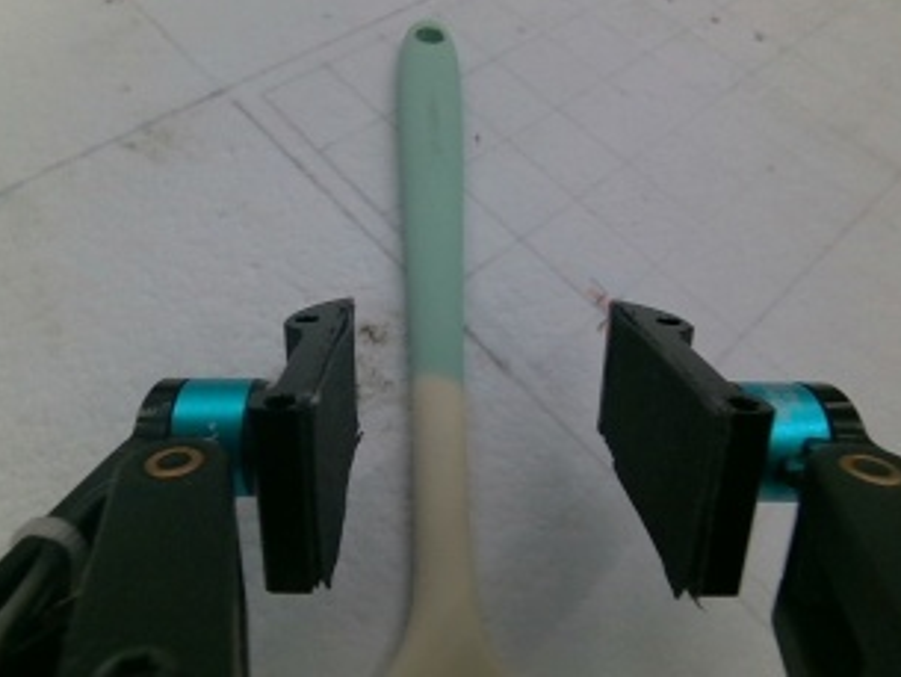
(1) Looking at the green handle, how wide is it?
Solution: Approximately 0.014 m.
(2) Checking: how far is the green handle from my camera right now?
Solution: Approximately 0.161 m.
